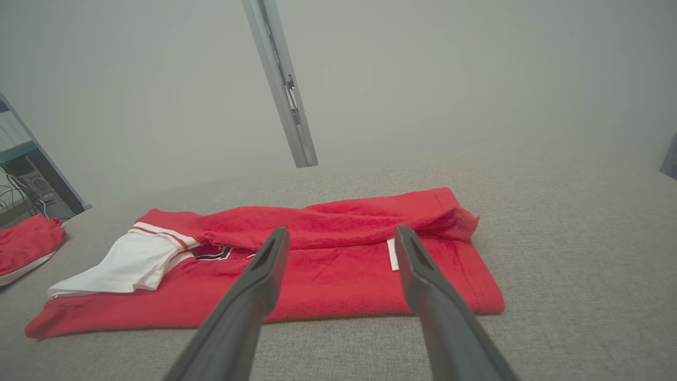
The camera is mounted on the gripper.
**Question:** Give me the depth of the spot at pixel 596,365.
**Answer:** The depth of the spot at pixel 596,365 is 14 cm.

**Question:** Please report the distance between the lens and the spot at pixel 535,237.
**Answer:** The distance from the camera to the spot at pixel 535,237 is 22 cm.

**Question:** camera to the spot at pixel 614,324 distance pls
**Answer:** From where the picture was taken, the spot at pixel 614,324 is about 15 cm away.

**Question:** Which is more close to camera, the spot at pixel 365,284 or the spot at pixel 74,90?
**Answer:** Weighing the spot at pixel 365,284 against the spot at pixel 74,90 for camera distance, the nearer is the spot at pixel 365,284.

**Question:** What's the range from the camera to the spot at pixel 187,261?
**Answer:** The z-distance from the camera to the spot at pixel 187,261 is 26 cm.

